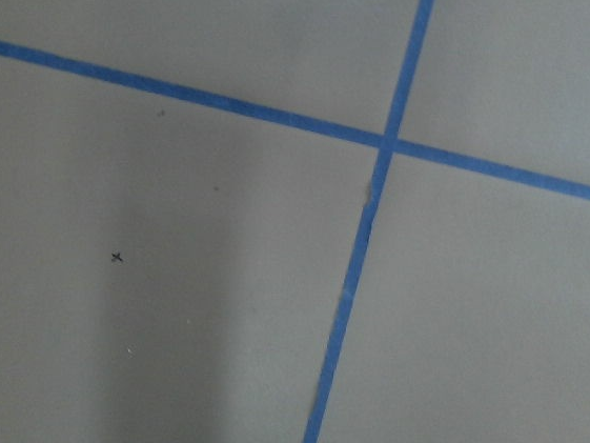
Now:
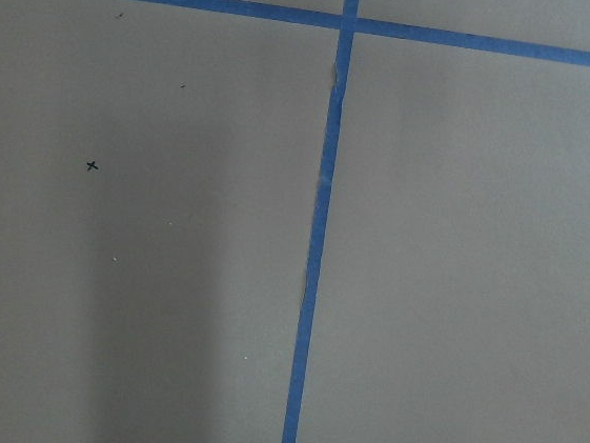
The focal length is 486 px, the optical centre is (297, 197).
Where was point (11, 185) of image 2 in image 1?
[35, 268]
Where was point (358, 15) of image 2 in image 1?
[398, 136]
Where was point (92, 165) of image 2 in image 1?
[116, 257]
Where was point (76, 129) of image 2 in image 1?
[106, 220]
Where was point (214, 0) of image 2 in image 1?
[257, 108]
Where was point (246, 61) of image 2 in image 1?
[282, 170]
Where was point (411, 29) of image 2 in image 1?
[450, 156]
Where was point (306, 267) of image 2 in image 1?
[319, 379]
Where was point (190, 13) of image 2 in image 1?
[232, 118]
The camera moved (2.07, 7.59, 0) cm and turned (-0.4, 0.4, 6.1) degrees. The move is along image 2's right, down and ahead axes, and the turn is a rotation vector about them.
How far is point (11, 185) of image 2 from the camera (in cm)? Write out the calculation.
In image 1: (35, 268)
Lens distortion: small
Without the rotation = (35, 268) rotated by (0.4, -0.4, -6.1) degrees = (40, 292)
Disparity in y = 292 - 185 = 107 px
Pixels from centre = 292 - 197 = 95 px
Depth = (focal length · move down - pixels from centre · move ahead) / disparity = (486 · 7.59 - 95 · 0) / 107 = (3688.74 - 0) / 107 = 3688.74 / 107 = 34.5 cm
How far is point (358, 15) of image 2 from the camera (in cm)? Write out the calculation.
In image 1: (398, 136)
Lens distortion: small
Without the rotation = (398, 136) rotated by (0.4, -0.4, -6.1) degrees = (387, 122)
Disparity in y = 122 - 15 = 107 px
Pixels from centre = 122 - 197 = -75 px
Depth = (focal length · move down - pixels from centre · move ahead) / disparity = (486 · 7.59 - (-75) · 0) / 107 = (3688.74 - 0) / 107 = 3688.74 / 107 = 34.5 cm
